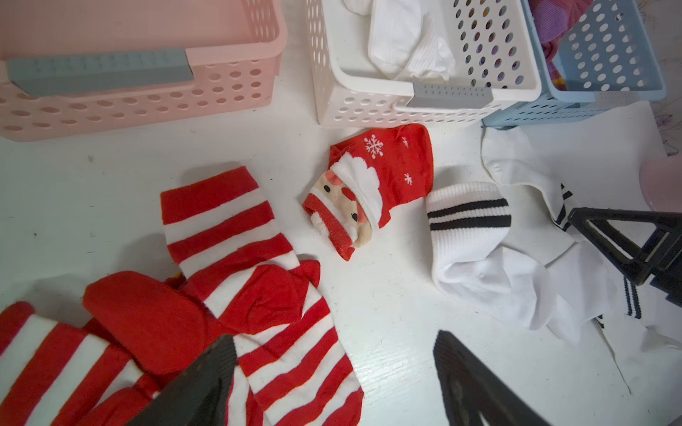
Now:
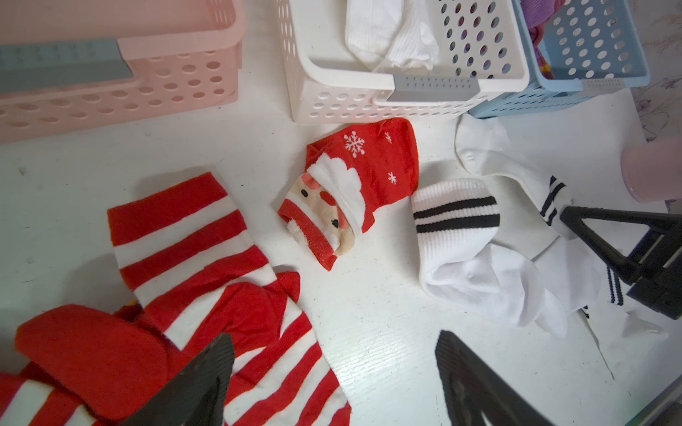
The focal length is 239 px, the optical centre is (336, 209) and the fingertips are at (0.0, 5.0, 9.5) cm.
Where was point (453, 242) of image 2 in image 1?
[465, 240]
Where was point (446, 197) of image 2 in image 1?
[459, 199]
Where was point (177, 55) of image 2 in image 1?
[228, 63]
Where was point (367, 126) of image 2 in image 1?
[386, 131]
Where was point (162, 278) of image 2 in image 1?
[203, 255]
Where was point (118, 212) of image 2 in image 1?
[169, 195]
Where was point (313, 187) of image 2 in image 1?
[335, 183]
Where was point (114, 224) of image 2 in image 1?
[165, 205]
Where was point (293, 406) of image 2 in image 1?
[311, 383]
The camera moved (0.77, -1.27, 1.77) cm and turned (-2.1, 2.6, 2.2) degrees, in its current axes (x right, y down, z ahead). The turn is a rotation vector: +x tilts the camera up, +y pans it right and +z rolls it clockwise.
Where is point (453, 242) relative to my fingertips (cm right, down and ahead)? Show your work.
Match in image 1: (465, 240)
Lens distortion: small
Corrected for the turn = (465, 240) rotated by (2.1, -2.6, -2.2) degrees = (452, 226)
Parallax in y = 226 - 242 = -16 px
Pixels from centre = 226 - 209 = 17 px
Depth = (focal length * move down - pixels from centre * move ahead) / parallax = (239 * (-1.27) - 17 * 1.77) / (-16) = (-303.53 - 30.09) / (-16) = -333.62 / (-16) = 20.9 cm
Right of the camera: about 10.2 cm
Down from the camera: about 2.7 cm
Offset = (right, down, depth) - fingertips = (10.2, 2.7, 20.9) - (0.0, 5.0, 9.5) = (10.2, -2.3, 11.4) cm
If I closed now, would that point be between the fingertips? no
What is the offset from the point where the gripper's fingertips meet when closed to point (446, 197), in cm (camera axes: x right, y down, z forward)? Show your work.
Match in image 1: (459, 199)
Lens distortion: small
Corrected for the turn = (459, 199) rotated by (2.1, -2.6, -2.2) degrees = (445, 186)
Parallax in y = 186 - 197 = -11 px
Pixels from centre = 186 - 209 = -23 px
Depth = (focal length * move down - pixels from centre * move ahead) / parallax = (239 * (-1.27) - (-23) * 1.77) / (-11) = (-303.53 - (-40.71)) / (-11) = -262.82 / (-11) = 23.9 cm
Right of the camera = (x - centre x) * depth / focal length = (446 - 336) * 23.9 / 239 = 11.0 cm
Down from the camera = (y - centre y) * depth / focal length = (197 - 209) * 23.9 / 239 = -1.2 cm
Offset = (right, down, depth) - fingertips = (11.0, -1.2, 23.9) - (0.0, 5.0, 9.5) = (11.0, -6.2, 14.4) cm
If I closed now, would that point be between the fingertips? no
